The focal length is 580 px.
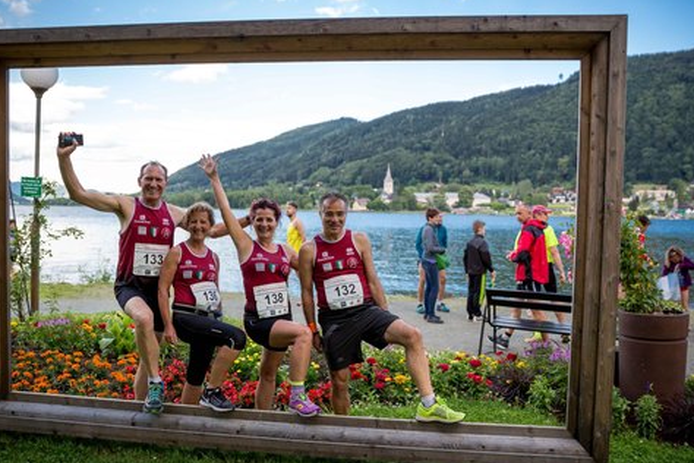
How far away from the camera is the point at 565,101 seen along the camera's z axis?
2132 inches

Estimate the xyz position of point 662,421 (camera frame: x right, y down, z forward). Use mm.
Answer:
(2878, 1730, 5212)

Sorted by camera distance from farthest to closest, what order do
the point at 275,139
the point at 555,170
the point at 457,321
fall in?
the point at 555,170 → the point at 275,139 → the point at 457,321

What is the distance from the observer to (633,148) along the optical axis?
72299mm

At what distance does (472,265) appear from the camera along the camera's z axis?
39.3 feet

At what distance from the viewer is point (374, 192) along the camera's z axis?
32.8 ft

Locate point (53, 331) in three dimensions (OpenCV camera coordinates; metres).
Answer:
(-3.84, 1.31, 7.49)

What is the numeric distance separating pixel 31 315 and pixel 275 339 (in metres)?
6.18

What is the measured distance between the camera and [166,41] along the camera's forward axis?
15.3 feet

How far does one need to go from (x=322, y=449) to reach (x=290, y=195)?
6.80 meters

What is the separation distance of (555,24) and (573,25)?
4.9 inches

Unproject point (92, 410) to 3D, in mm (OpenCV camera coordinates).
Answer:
(-2154, 1522, 4839)

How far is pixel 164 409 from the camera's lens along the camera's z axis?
15.4 feet

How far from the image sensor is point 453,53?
15.1ft

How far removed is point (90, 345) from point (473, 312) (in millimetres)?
7429

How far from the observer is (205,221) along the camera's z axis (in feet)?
15.8

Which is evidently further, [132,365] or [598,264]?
[132,365]

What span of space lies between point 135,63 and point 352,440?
3.64m

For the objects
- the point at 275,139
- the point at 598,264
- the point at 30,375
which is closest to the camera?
the point at 598,264

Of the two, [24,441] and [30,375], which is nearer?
[24,441]

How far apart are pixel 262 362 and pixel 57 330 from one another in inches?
163

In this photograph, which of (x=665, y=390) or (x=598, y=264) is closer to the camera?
(x=598, y=264)

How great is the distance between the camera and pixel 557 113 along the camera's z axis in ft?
162
